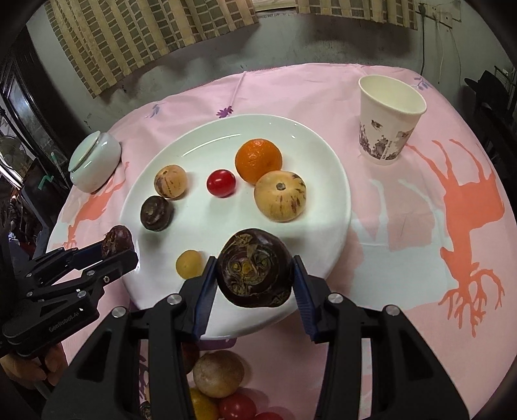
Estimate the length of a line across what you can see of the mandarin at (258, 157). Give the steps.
Physical size: about 4.5 cm
Edge pixels: (237, 170), (277, 147)
Apparent size = sqrt((277 - 237)^2 + (170 - 147)^2) = 46 px
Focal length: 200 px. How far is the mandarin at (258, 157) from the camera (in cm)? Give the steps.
Distance from the camera = focal length * physical size / apparent size = 200 * 4.5 / 46 = 19.6 cm
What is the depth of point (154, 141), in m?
0.312
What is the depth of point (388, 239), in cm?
15.0
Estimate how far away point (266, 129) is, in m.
0.231
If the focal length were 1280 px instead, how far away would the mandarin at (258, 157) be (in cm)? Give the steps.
Distance from the camera = focal length * physical size / apparent size = 1280 * 4.5 / 46 = 125.2 cm
